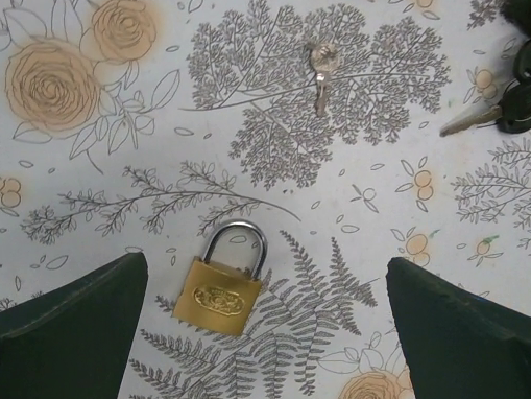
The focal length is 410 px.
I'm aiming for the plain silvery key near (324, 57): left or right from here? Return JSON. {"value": "right"}
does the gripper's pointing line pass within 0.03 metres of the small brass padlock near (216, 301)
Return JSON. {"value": false}
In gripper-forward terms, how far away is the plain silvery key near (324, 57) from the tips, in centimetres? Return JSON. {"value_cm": 10.3}
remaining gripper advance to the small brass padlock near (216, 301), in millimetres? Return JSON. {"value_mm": 14}
